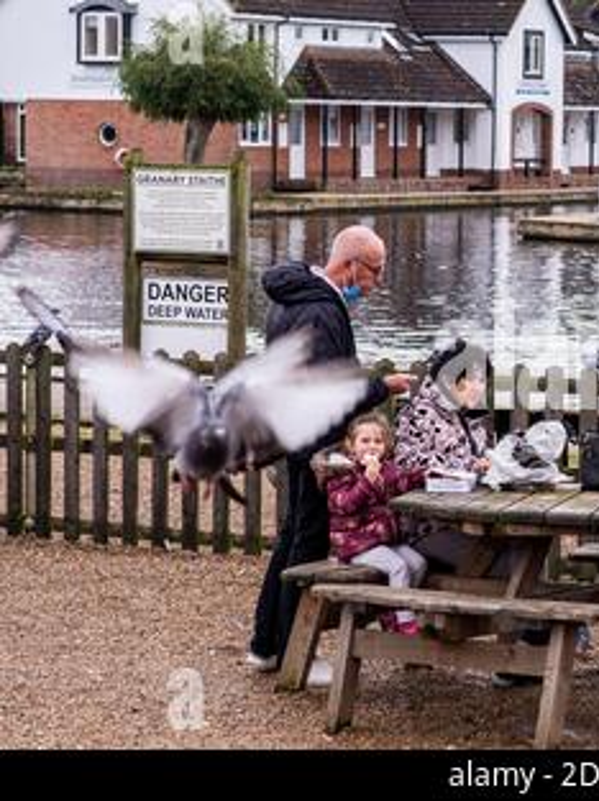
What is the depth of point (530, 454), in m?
11.445
